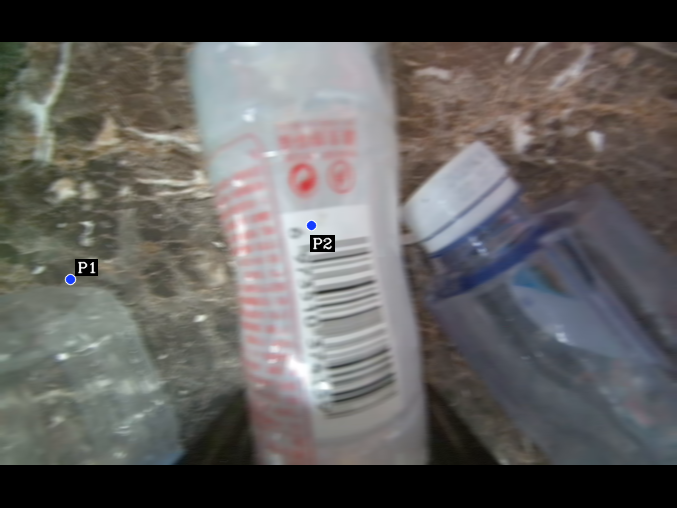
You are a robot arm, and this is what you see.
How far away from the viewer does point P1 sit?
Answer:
12.0 cm
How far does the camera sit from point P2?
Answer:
5.6 cm
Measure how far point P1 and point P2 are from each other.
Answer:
14.5 cm
